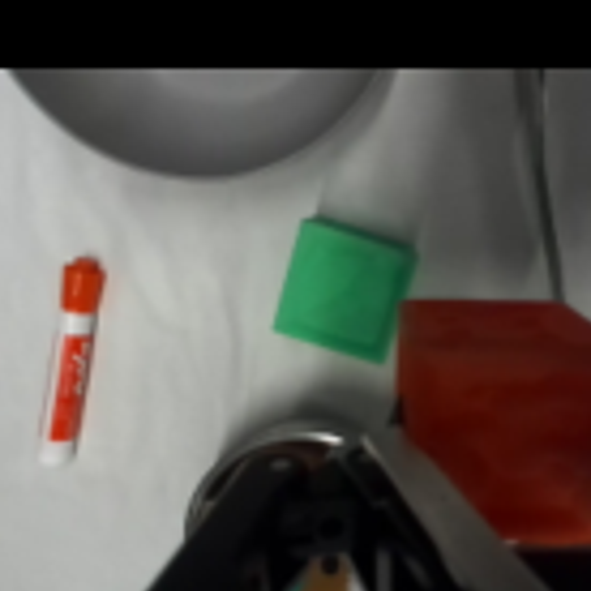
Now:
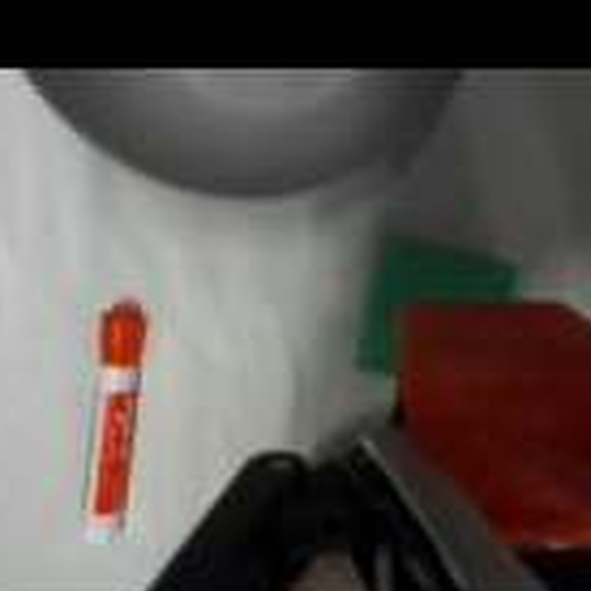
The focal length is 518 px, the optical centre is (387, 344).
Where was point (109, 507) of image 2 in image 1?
[63, 435]
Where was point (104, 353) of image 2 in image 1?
[65, 300]
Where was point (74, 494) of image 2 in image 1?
[32, 422]
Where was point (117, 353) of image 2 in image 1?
[77, 301]
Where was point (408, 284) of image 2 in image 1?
[319, 263]
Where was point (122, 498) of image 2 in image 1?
[75, 429]
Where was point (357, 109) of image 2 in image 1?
[296, 105]
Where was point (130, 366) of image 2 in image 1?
[88, 313]
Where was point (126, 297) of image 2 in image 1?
[87, 253]
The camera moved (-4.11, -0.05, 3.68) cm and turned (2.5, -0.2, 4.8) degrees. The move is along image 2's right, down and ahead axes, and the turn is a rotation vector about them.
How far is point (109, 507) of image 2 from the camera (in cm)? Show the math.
In image 1: (63, 435)
Lens distortion: small
Without the rotation = (63, 435) rotated by (-2.5, 0.2, -4.8) degrees = (72, 485)
Shift in x = 72 - 109 = -37 px
Pixels from centre = 72 - 387 = -315 px
Depth = (focal length * move right - pixels from centre * move ahead) / shift = (518 * (-4.11) - (-315) * 3.68) / (-37) = (-2128.98 - (-1159.2)) / (-37) = -969.78 / (-37) = 26.2 cm
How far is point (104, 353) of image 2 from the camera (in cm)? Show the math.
In image 1: (65, 300)
Lens distortion: small
Without the rotation = (65, 300) rotated by (-2.5, 0.2, -4.8) degrees = (66, 350)
Shift in x = 66 - 104 = -38 px
Pixels from centre = 66 - 387 = -321 px
Depth = (focal length * move right - pixels from centre * move ahead) / shift = (518 * (-4.11) - (-321) * 3.68) / (-38) = (-2128.98 - (-1181.28)) / (-38) = -947.7 / (-38) = 24.9 cm
